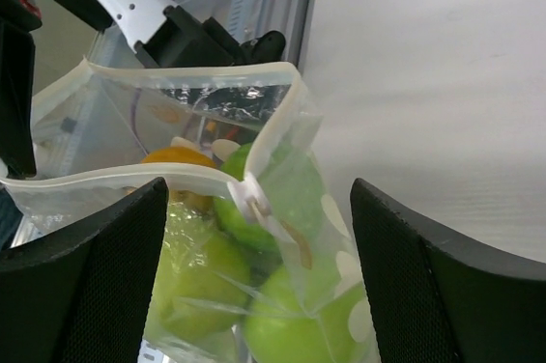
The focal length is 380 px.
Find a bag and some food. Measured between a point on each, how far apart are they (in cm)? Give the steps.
Bag: pixel (259, 307), depth ≈ 22.4 cm
Food: pixel (302, 345), depth ≈ 21.6 cm
Difference across the image ≈ 3.2 cm
Depth difference = 22.4 - 21.6 = 0.8 cm
Distance = √(difference across the image² + depth difference²) = √(3.2² + 0.8²) = 3.3 cm
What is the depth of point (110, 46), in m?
0.835
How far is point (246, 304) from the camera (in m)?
0.226
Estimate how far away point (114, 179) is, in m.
0.159
